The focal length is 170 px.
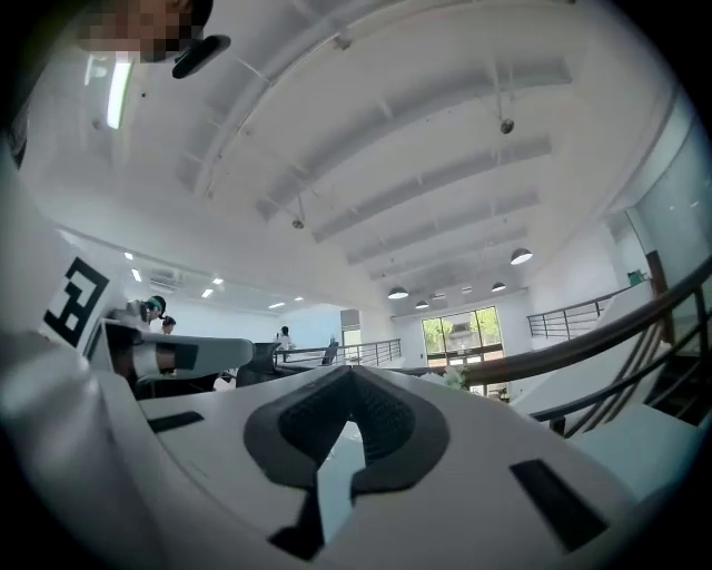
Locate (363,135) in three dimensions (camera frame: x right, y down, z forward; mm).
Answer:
(118, -2099, 1938)

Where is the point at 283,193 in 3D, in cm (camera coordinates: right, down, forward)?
(-135.4, -168.7, 280.8)

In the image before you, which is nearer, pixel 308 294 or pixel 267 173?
pixel 267 173

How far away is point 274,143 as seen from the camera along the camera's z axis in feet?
6.189

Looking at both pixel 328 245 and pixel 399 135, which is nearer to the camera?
pixel 399 135

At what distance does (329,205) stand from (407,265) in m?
3.476

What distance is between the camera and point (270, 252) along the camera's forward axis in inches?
138.59

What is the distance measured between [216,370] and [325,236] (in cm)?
429.7

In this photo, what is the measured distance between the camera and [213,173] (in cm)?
180.3

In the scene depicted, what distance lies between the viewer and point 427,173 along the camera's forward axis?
2647 millimetres

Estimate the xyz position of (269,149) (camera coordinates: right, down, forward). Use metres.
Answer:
(-1.269, -1.981, 1.955)

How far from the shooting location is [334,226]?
3994mm

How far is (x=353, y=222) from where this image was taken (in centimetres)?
375.8

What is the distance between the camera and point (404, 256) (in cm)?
534.4

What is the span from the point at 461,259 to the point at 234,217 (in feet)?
21.654

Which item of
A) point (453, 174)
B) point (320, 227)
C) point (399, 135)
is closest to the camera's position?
point (399, 135)

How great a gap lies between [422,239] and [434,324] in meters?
4.546

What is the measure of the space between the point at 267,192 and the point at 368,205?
2084 mm

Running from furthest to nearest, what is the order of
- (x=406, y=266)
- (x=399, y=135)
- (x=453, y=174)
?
(x=406, y=266) → (x=453, y=174) → (x=399, y=135)

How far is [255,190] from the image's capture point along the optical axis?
2.634 m

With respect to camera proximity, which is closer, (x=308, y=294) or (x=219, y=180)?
(x=219, y=180)

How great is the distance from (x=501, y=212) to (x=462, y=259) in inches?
88.35

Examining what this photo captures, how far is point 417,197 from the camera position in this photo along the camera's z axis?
319.1 cm
